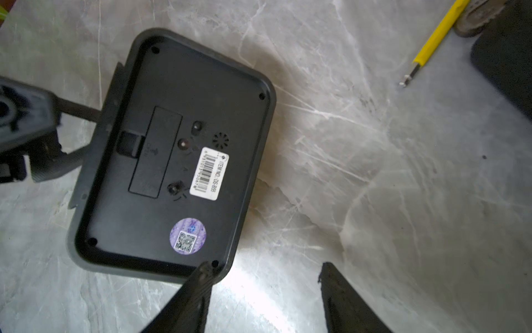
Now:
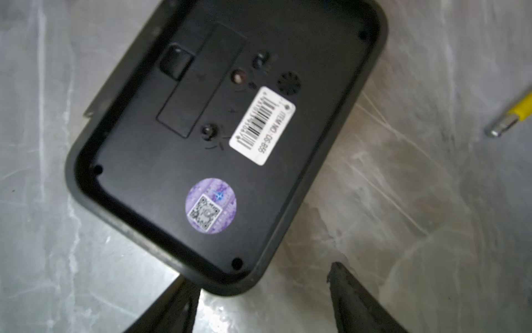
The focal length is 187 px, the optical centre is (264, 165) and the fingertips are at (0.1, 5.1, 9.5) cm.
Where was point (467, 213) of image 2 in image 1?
[400, 154]
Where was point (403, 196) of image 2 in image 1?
[341, 158]
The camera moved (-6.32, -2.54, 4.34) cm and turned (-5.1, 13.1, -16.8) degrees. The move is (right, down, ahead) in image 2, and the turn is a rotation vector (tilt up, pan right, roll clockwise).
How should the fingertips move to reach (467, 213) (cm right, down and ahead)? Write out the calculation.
Match in image 1: (400, 154)
Lens distortion: small
Corrected for the turn = (400, 154) rotated by (5.1, -13.1, 16.8) degrees = (344, 169)
Disparity in x = 344 - 467 = -123 px
Pixels from centre = 344 - 264 = 80 px
Depth = (focal length * move right - pixels from centre * move ahead) / disparity = (187 * (-6.32) - 80 * 4.34) / (-123) = (-1181.84 - 347.2) / (-123) = -1529.04 / (-123) = 12.4 cm
Right of the camera ~ 13.5 cm
Down from the camera ~ 2.9 cm
From the fingertips = (right, down, depth) - fingertips = (13.5, 2.9, 12.4) - (0.1, 5.1, 9.5) = (13.4, -2.2, 2.9) cm
If I closed now, would that point be between the fingertips? no
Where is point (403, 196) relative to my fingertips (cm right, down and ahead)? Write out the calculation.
Match in image 1: (341, 158)
Lens distortion: small
Corrected for the turn = (341, 158) rotated by (5.1, -13.1, 16.8) degrees = (296, 158)
Disparity in x = 296 - 403 = -107 px
Pixels from centre = 296 - 264 = 32 px
Depth = (focal length * move right - pixels from centre * move ahead) / disparity = (187 * (-6.32) - 32 * 4.34) / (-107) = (-1181.84 - 138.88) / (-107) = -1320.72 / (-107) = 12.3 cm
Right of the camera ~ 9.2 cm
Down from the camera ~ 1.9 cm
From the fingertips = (right, down, depth) - fingertips = (9.2, 1.9, 12.3) - (0.1, 5.1, 9.5) = (9.1, -3.2, 2.8) cm
If I closed now, would that point be between the fingertips? no
